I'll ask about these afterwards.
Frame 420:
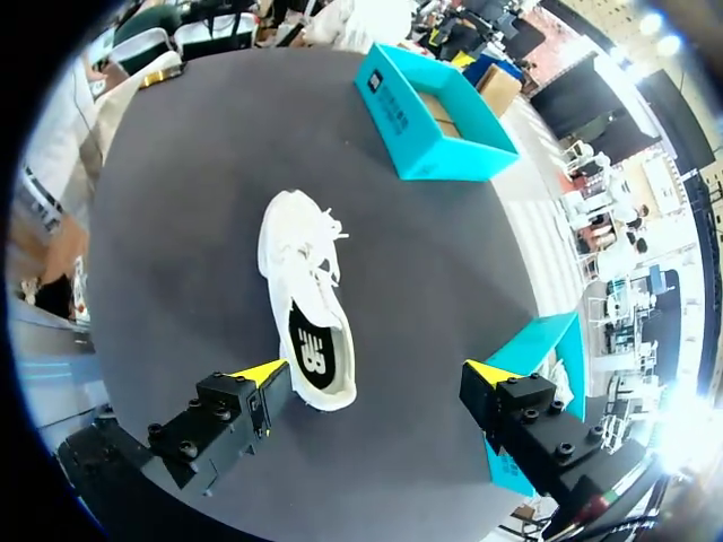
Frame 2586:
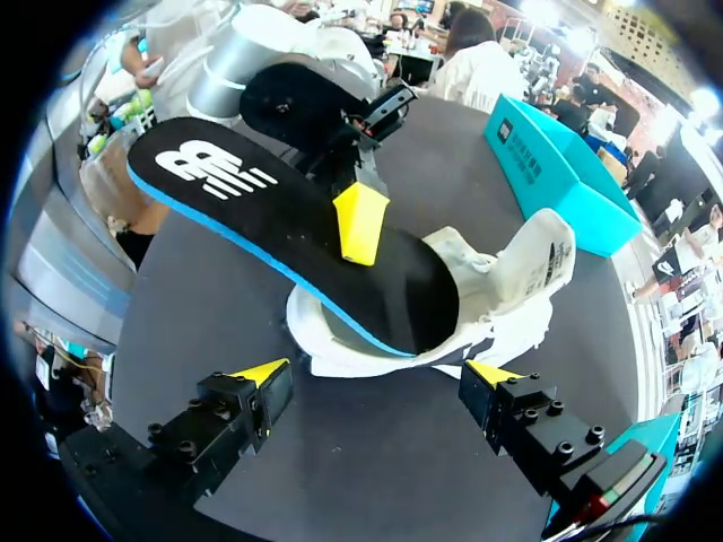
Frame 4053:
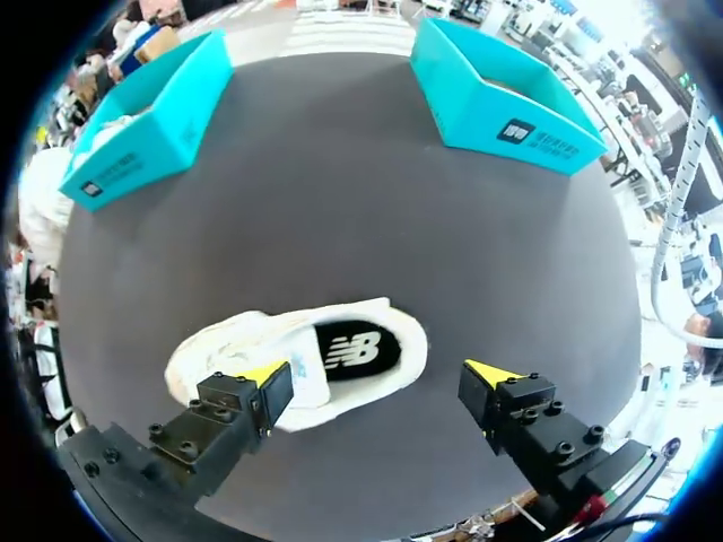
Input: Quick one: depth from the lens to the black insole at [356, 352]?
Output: Around 22.2cm
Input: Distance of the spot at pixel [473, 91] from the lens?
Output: Around 21.3cm
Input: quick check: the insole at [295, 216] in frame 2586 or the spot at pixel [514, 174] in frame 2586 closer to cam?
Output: The insole at [295, 216] in frame 2586
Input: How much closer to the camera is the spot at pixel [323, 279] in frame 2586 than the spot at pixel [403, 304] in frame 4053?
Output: 17.0cm
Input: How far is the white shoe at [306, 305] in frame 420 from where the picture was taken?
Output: Around 22.6cm
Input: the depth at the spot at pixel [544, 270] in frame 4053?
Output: Around 31.8cm
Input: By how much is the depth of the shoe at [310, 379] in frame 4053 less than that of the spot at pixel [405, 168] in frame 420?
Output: 26.8cm
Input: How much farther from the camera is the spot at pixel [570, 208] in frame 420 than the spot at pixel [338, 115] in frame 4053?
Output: 250.9cm
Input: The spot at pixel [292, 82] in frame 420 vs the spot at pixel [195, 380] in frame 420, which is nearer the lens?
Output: The spot at pixel [195, 380] in frame 420
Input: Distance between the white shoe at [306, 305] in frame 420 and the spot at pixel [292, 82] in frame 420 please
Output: Around 55.6cm
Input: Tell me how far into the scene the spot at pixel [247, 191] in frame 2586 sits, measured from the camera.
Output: Around 8.9cm
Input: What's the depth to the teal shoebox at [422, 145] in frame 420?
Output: Around 37.1cm
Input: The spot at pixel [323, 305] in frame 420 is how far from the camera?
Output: Around 23.6cm
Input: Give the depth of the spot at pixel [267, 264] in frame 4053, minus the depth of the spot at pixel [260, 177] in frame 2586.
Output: 16.5cm
